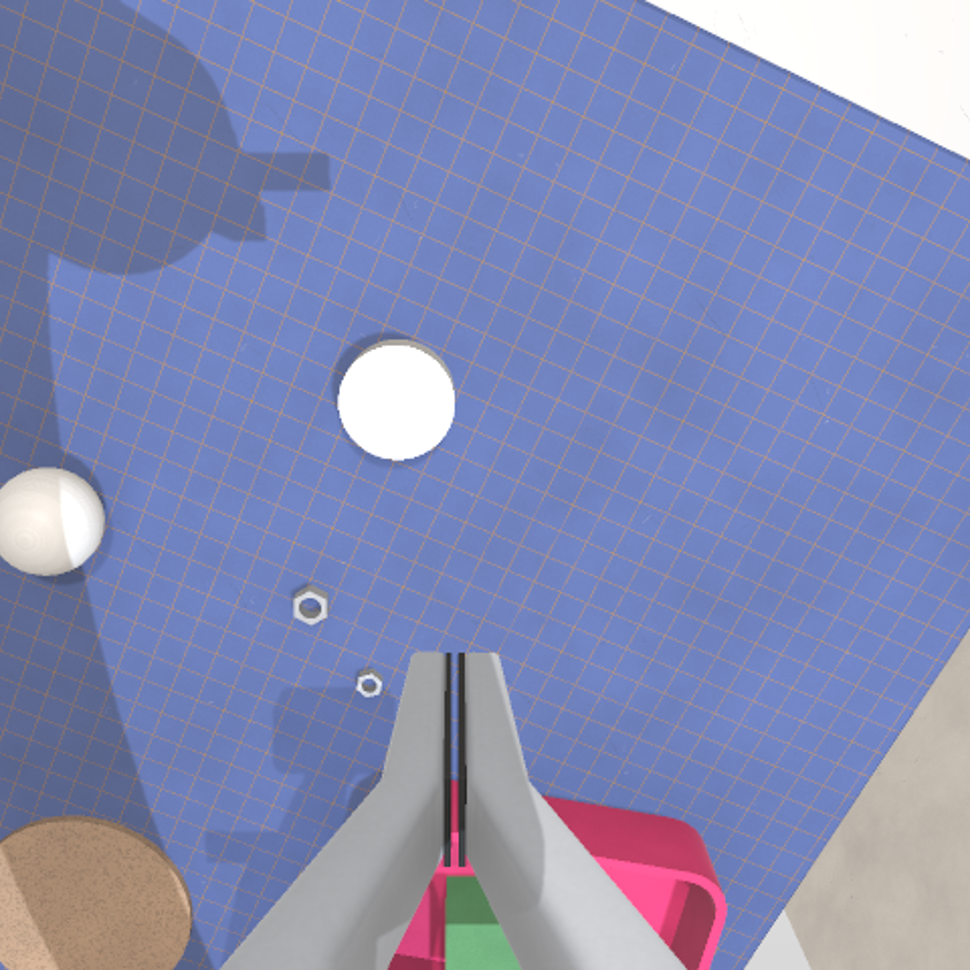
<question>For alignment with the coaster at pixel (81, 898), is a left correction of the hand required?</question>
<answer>Yes.</answer>
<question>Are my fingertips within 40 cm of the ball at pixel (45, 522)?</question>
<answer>Yes.</answer>
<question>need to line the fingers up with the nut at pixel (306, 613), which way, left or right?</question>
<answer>Left.</answer>
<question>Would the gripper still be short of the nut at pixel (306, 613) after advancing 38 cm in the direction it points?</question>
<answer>No.</answer>
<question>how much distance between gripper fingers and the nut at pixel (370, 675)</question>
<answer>27.9 cm.</answer>
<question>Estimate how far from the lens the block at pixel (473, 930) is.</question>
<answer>40.0 cm.</answer>
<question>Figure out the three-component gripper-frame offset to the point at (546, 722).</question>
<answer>3.8 cm right, 16.0 cm down, 24.6 cm forward.</answer>
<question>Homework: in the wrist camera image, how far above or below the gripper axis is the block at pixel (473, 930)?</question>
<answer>23.6 cm down.</answer>
